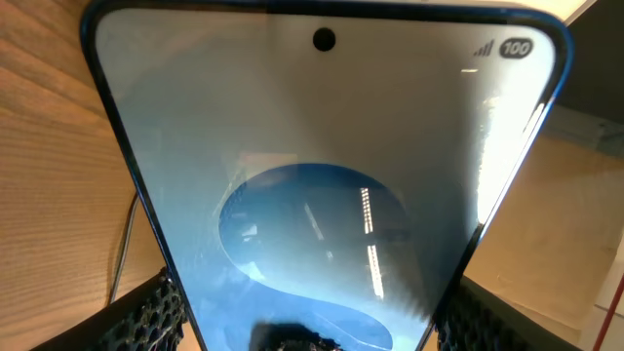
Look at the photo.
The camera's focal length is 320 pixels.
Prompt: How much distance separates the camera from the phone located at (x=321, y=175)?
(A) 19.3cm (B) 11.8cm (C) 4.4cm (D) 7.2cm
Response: D

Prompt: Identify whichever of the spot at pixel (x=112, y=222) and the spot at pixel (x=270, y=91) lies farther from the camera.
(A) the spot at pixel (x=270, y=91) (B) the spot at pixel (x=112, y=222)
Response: B

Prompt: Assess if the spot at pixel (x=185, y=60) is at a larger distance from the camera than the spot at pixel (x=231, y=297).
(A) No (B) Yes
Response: A

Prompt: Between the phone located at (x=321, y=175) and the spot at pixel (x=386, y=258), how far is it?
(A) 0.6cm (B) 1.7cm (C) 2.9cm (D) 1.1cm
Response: C

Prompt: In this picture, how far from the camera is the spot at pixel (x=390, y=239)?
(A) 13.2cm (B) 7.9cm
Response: B

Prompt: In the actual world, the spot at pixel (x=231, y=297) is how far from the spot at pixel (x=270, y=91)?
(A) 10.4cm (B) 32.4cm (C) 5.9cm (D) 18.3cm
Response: C

